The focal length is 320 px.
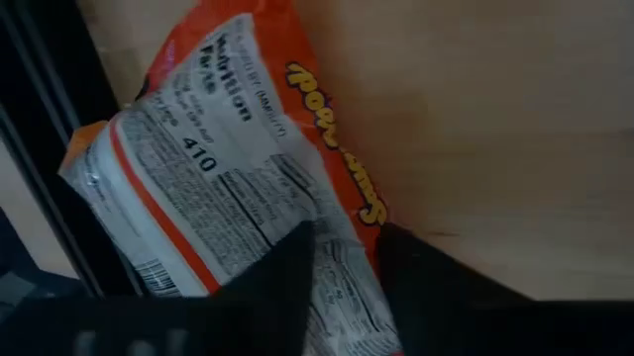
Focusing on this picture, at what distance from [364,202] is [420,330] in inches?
1.61

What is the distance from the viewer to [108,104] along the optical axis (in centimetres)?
15.3

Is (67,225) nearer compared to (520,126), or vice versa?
(520,126)

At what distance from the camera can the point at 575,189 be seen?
9.3 centimetres

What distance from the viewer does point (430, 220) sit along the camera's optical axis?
0.115 metres

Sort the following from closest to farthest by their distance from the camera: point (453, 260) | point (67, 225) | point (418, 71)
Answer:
point (453, 260)
point (418, 71)
point (67, 225)

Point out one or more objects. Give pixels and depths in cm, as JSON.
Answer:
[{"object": "orange-red packet", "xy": [228, 169], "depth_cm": 10.4}]

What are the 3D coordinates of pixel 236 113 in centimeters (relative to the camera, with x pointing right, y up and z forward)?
(-2.5, 2.1, 9.7)

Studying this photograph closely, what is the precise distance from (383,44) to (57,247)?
26.9 cm

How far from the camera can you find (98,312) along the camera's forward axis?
0.112ft

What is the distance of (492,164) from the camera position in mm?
99

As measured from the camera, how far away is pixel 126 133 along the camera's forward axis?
0.106m

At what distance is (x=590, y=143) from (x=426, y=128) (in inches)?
1.71

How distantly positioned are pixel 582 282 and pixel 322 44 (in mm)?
114

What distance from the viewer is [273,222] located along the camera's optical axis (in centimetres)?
10.6

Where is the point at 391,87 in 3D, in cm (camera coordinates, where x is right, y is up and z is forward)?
(2.3, 3.0, 10.1)

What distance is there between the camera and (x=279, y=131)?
0.318 feet

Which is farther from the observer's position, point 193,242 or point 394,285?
point 193,242
